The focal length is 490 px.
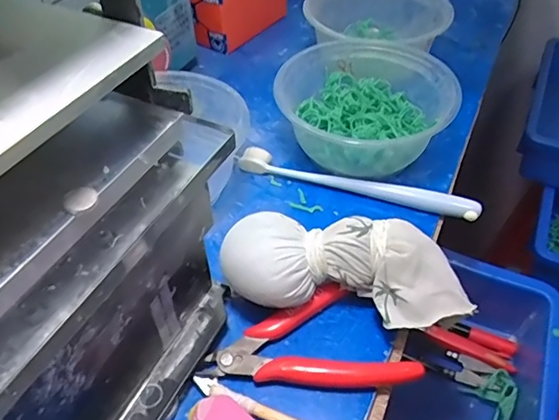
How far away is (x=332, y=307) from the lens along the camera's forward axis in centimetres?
30.9

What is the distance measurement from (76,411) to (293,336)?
12.7 cm

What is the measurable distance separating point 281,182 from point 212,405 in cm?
18.8

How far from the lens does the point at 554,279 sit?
611 mm

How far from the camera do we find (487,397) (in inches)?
15.91

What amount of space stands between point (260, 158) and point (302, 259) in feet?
0.434

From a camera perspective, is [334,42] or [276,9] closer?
[334,42]

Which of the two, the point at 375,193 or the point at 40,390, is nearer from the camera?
the point at 40,390

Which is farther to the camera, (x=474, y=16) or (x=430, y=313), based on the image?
(x=474, y=16)

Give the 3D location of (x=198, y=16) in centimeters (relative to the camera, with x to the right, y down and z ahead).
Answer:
(-8.3, -19.8, 50.8)

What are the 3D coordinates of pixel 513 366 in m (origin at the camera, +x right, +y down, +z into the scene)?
(0.199, 0.133, 0.420)

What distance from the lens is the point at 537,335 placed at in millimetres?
424

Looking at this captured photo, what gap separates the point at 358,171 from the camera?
1.218 feet

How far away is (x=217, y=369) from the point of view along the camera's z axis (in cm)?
27.8

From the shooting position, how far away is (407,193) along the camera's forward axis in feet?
1.192

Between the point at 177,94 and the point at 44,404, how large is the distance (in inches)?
5.18

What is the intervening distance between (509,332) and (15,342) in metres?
0.412

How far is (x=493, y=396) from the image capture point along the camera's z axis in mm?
402

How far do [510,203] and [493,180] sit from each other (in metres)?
0.057

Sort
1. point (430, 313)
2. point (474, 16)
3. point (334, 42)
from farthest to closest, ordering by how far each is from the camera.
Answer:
point (474, 16) > point (334, 42) > point (430, 313)

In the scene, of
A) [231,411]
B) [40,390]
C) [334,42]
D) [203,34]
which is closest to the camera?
[40,390]

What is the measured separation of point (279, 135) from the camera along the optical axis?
0.428 metres

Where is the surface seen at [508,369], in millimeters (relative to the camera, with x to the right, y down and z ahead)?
(193, 135, 418)
